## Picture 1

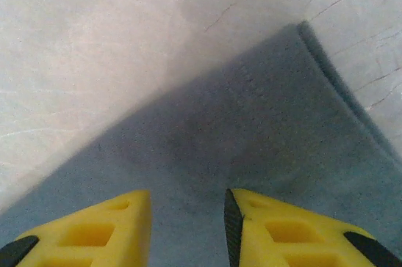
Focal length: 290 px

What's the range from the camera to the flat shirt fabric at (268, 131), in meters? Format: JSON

{"estimate_m": 0.10}

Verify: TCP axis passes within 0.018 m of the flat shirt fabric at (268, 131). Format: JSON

{"estimate": false}

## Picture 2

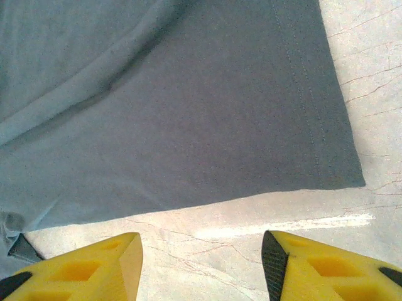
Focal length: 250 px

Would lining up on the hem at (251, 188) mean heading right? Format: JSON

{"estimate": true}

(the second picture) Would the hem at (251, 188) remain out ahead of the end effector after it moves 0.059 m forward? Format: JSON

{"estimate": true}

